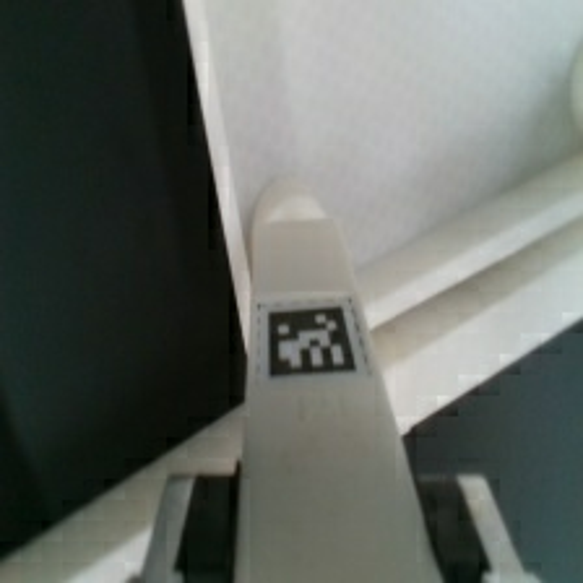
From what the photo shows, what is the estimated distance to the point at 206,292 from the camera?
18.9 cm

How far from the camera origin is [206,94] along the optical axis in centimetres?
14.8

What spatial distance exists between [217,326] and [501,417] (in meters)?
0.162

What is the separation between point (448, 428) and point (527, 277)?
0.210ft

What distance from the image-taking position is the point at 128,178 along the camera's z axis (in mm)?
174

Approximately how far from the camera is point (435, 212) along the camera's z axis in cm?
20.2

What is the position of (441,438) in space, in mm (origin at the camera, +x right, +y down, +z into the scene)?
(81, 47, 229)

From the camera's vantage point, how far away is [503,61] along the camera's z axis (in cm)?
19.5

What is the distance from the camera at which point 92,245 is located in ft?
0.577

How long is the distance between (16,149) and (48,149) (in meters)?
0.012

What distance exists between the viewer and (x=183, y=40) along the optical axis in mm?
168

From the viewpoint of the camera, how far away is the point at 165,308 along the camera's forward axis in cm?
18.6

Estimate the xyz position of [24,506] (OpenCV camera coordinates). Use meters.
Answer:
(-0.125, 0.057, 0.190)

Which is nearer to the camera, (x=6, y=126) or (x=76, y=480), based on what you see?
(x=6, y=126)

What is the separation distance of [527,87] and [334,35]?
0.098 meters

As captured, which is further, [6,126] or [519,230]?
[519,230]

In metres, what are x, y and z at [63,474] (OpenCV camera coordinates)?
(-0.107, 0.049, 0.191)

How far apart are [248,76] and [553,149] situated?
0.155 metres

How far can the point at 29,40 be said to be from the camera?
0.158m

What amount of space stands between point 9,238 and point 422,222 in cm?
18.3

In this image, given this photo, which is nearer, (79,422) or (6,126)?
(6,126)
